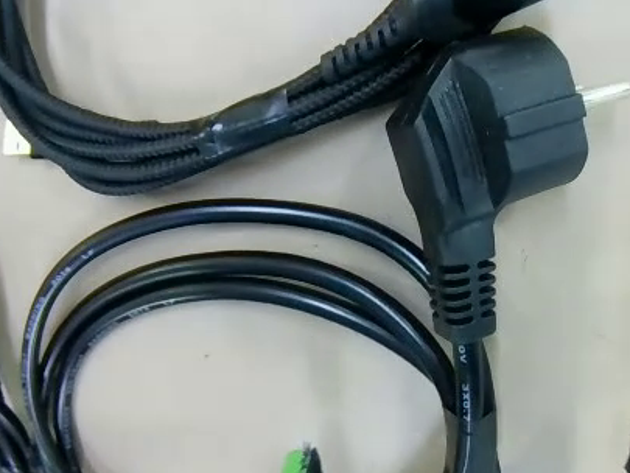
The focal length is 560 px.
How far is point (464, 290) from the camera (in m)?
0.12
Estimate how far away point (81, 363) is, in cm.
17.4
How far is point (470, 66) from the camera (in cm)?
10.2
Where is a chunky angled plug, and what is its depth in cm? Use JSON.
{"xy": [487, 133], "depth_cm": 10.7}
